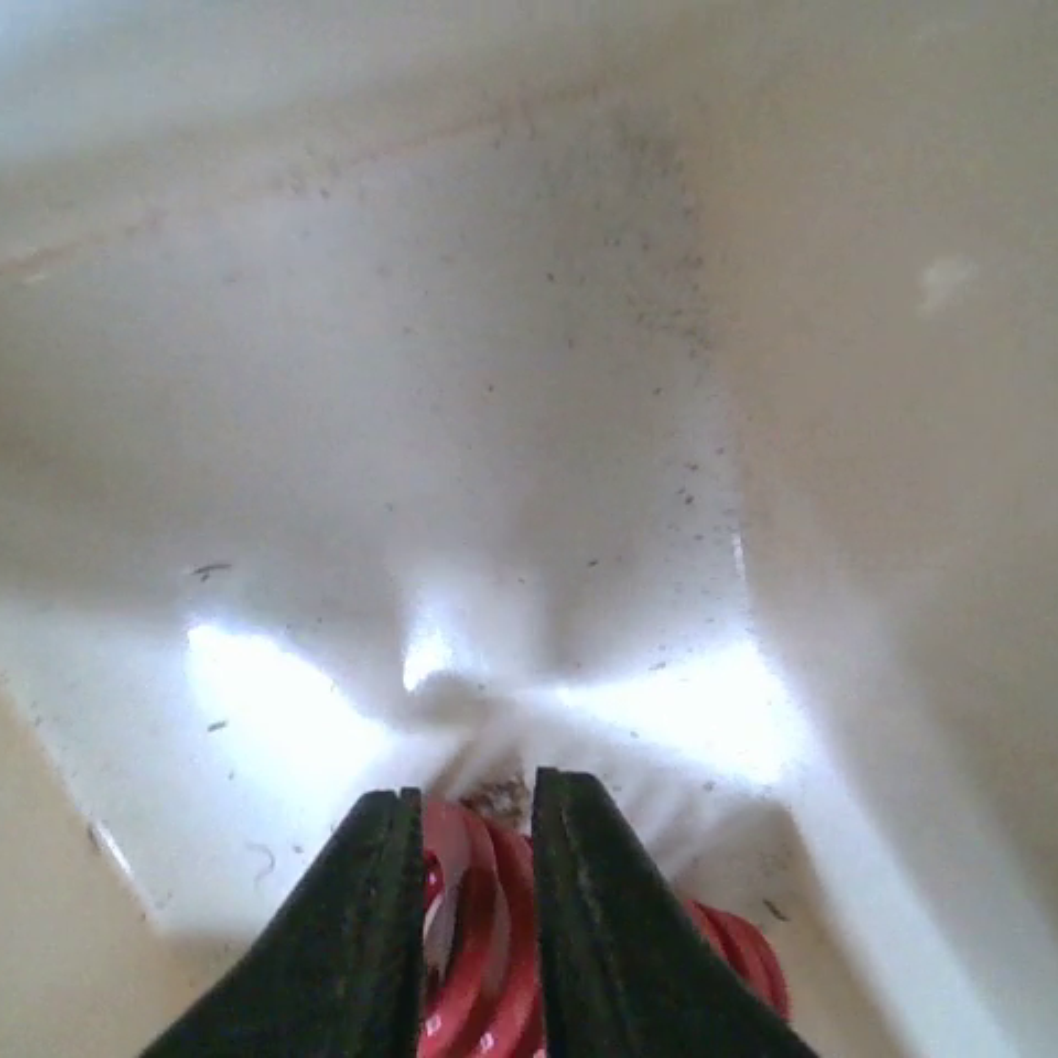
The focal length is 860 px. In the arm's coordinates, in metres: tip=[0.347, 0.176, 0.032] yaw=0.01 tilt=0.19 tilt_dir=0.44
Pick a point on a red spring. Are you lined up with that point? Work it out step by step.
Red spring: at (479, 970)
Where the gripper would land: (443, 729)
Gap right in the picture ≈ 0.001 m
Gap up in the picture ≈ -0.017 m
Picture right, in the arm's axes = (cos(yaw), sin(yaw)) = (cos(0.01), sin(0.01)) = (1.000, 0.010)
Picture up, in the arm's axes = (-sin(yaw), cos(yaw)) = (-0.010, 1.000)
Move = gap right * picture right + gap up * picture up = 0.001 * (1.000, 0.010) + (-0.017) * (-0.010, 1.000) = (0.001, -0.017) m
Goal = tip + move = (0.347, 0.176) + (0.001, -0.017) = (0.348, 0.159) m
Length of the move = sqrt(0.001^2 + (-0.017)^2) = 0.017 m
Lined up (within 0.02 m)? 0.017 < 0.02, so yes
